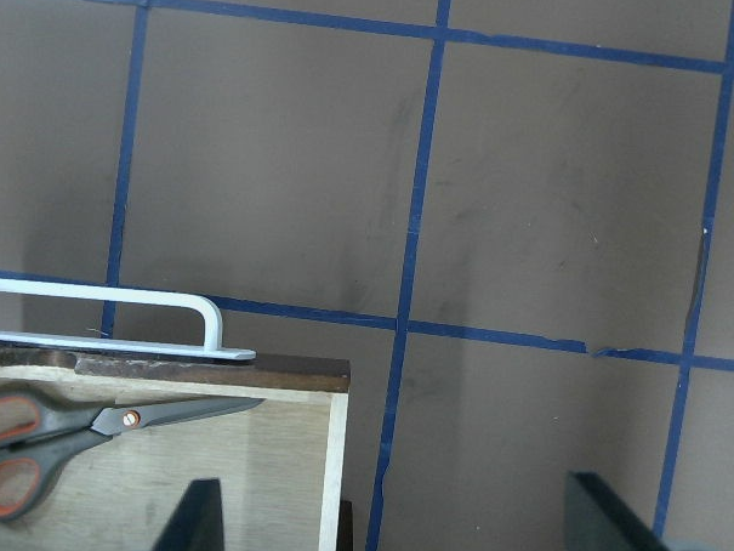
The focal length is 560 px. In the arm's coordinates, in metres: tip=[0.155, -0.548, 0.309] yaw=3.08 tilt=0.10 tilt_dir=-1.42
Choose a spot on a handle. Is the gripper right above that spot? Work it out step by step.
Handle: at (18, 477)
Going straight down, the gripper lands at: (371, 351)
Error right in the image ≈ -0.226 m
Error up in the image ≈ -0.063 m
Image right, in the arm's axes = (cos(yaw), sin(yaw)) = (cos(3.08), sin(3.08)) = (-0.998, 0.062)
Image up, in the arm's axes = (-sin(yaw), cos(yaw)) = (-0.062, -0.998)
Move = error right × image right + error up × image up = -0.226 × (-0.998, 0.062) + (-0.063) × (-0.062, -0.998) = (0.229, 0.049) m
New position = tip + move = (0.155, -0.548) + (0.229, 0.049) = (0.384, -0.499) m
Distance to move = √(0.229² + 0.049²) = 0.234 m
Lined up (within 0.02 m)? 0.234 ≥ 0.02, so no
